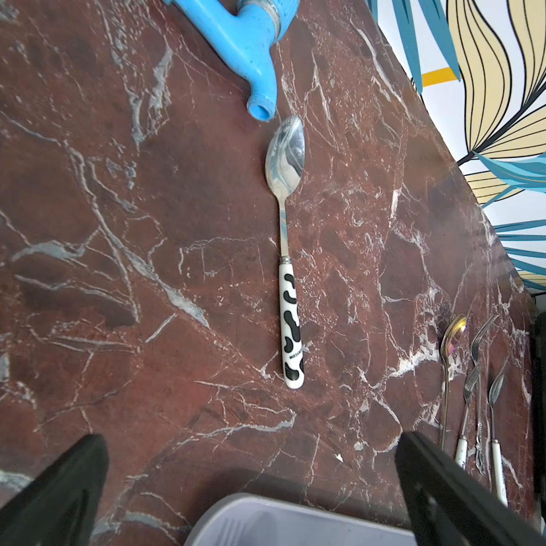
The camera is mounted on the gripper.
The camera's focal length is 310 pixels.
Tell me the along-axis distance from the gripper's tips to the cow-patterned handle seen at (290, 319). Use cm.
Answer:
11.6 cm
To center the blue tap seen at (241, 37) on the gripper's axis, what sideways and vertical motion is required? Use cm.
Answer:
Left 0.6 cm / up 12.5 cm
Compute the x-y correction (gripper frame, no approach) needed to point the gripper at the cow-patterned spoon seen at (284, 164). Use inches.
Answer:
Right 0.9 in / up 2.1 in
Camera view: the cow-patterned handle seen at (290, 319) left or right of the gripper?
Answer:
Right
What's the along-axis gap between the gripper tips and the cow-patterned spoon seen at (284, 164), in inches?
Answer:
6.5 in
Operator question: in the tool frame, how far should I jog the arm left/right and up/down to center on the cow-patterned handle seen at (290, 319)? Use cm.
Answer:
Right 2.7 cm / down 3.8 cm
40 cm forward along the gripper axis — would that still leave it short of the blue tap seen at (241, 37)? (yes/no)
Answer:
No
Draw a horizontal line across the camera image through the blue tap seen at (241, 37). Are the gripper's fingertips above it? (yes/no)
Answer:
No
